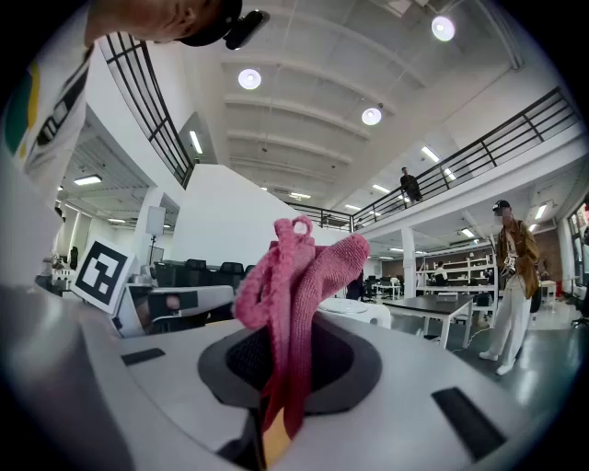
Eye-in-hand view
**Question:** The spot at pixel x=401, y=129 is how far from the camera? Give it in m.
**Answer:** 2.78

**Question:** which one is more distant the spot at pixel x=191, y=181 or the spot at pixel x=292, y=115
**Answer:** spot at pixel x=292, y=115

**Question:** The spot at pixel x=418, y=216 — depth? Give it in m.
**Answer:** 2.61

**Question:** I need to know which is nearer the camera, the spot at pixel x=248, y=248 or the spot at pixel x=400, y=161.
**Answer:** spot at pixel x=248, y=248

**Question:** What distance is the spot at pixel x=377, y=139 from the camera at? Give it in m.
**Answer:** 3.57

**Question:** In the actual world, the spot at pixel x=400, y=161 is how far from the spot at pixel x=191, y=181? Give it in m.
**Answer:** 5.87

